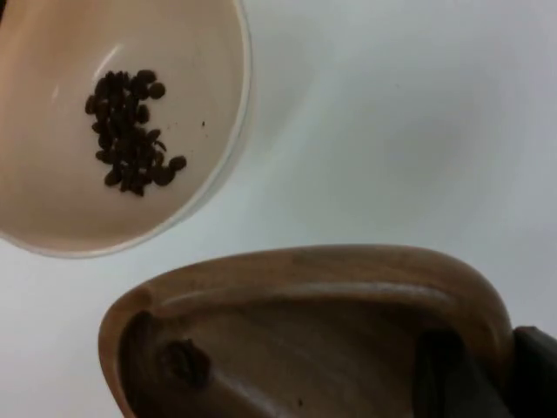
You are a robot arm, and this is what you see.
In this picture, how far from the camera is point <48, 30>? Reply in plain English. The z-distance from the camera to point <48, 30> is 40.2 cm.
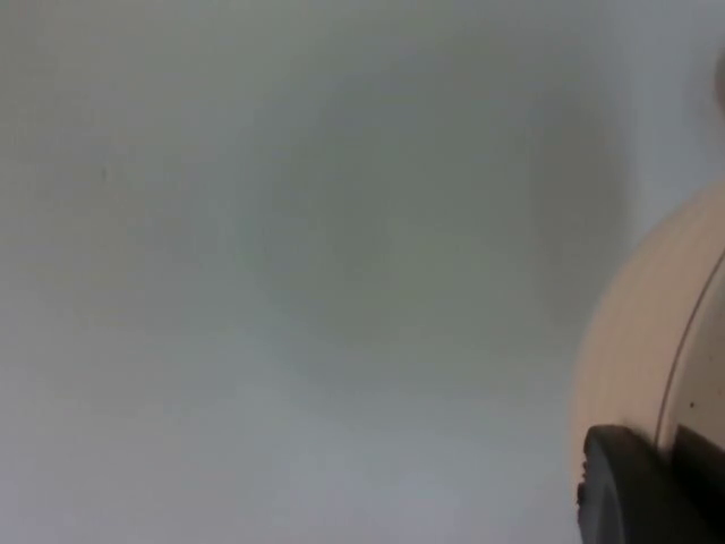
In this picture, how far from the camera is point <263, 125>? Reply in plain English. The z-distance from the camera to point <263, 125> is 22.6 cm.
